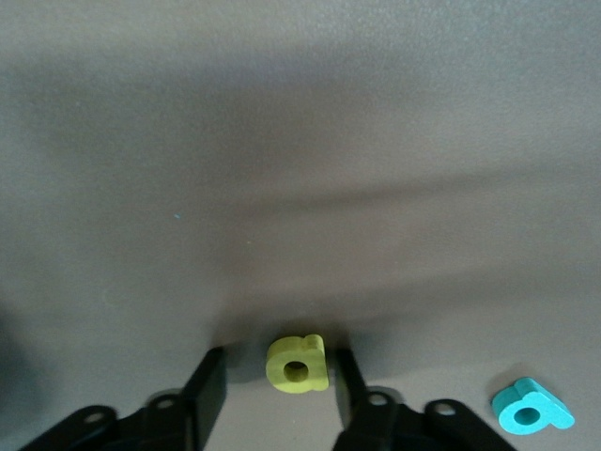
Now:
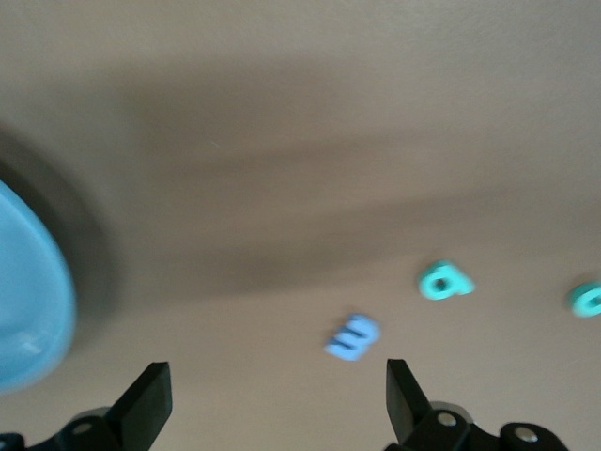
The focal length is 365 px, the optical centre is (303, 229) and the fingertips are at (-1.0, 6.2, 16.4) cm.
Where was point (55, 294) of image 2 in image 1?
out of view
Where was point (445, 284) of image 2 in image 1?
[532, 415]
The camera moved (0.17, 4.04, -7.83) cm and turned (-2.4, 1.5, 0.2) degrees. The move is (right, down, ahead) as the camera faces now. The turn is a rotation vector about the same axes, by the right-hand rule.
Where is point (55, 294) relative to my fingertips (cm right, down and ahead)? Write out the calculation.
Match in image 1: out of view, so can't triangulate
Depth by eye ≈ 23.4 cm
Right of the camera ≈ -16.1 cm
Down from the camera ≈ 4.2 cm
From the fingertips = (right, down, depth) - fingertips = (-16.1, 4.2, 23.4) - (-1.0, 6.2, 16.4) = (-15.1, -2.0, 7.0) cm
Is that point where the fingertips would close? no
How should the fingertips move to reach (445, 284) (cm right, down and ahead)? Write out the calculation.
Match in image 1: (532, 415)
Lens distortion: small
Without the rotation = (532, 415) rotated by (2.4, -1.5, -0.2) degrees = (515, 393)
Disparity in y = 393 - 284 = 109 px
Pixels from centre = 393 - 229 = 164 px
Depth = (focal length * move down - pixels from centre * move ahead) / disparity = (365 * 4.04 - 164 * (-7.83)) / 109 = (1474.6 - (-1284.12)) / 109 = 2758.72 / 109 = 25.3 cm
Right of the camera = (x - centre x) * depth / focal length = (445 - 303) * 25.3 / 365 = 9.8 cm
Down from the camera = (y - centre y) * depth / focal length = (284 - 229) * 25.3 / 365 = 3.8 cm
From the fingertips = (right, down, depth) - fingertips = (9.8, 3.8, 25.3) - (-1.0, 6.2, 16.4) = (10.8, -2.4, 8.9) cm
Is that point where the fingertips would close? no
